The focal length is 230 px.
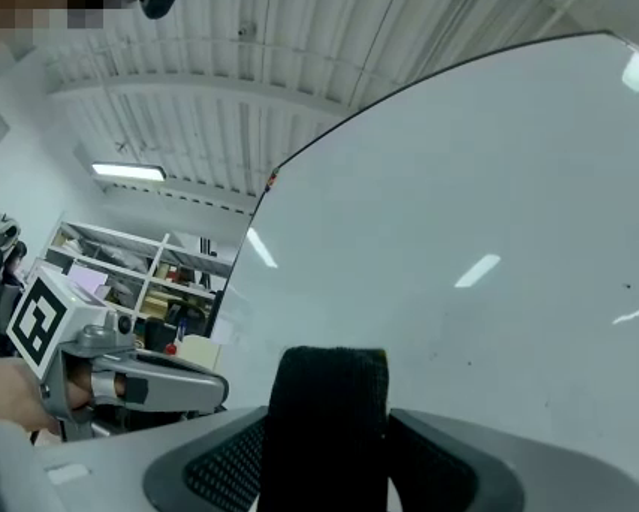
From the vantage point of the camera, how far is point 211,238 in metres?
3.625

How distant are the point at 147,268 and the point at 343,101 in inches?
163.18

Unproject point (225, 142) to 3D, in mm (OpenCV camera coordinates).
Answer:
(-1088, -1335, 2487)

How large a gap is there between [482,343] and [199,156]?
3346 millimetres

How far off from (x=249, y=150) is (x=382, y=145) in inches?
96.71

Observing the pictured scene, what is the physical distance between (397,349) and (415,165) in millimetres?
330

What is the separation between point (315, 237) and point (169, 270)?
253.0 centimetres

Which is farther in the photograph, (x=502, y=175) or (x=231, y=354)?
(x=231, y=354)

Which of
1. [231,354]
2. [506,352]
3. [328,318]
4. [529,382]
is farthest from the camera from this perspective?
[231,354]

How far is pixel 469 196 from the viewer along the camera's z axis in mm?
283

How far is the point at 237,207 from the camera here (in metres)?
3.244

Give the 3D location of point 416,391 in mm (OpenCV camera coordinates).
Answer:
(104, 142, 200)

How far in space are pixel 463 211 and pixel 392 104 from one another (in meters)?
0.500

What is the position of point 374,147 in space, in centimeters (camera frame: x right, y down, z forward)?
(13.0, -26.6, 52.7)

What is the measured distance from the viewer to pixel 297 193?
0.691 metres

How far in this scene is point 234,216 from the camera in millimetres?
3523

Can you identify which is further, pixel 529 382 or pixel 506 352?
pixel 506 352

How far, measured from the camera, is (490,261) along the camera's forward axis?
220 mm

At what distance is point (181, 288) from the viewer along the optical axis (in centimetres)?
225.7

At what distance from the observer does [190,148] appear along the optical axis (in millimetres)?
2611

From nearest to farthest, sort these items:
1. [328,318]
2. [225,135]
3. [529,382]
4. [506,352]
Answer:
[529,382] → [506,352] → [328,318] → [225,135]

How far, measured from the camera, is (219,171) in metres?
2.916

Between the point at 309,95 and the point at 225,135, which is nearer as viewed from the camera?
the point at 309,95
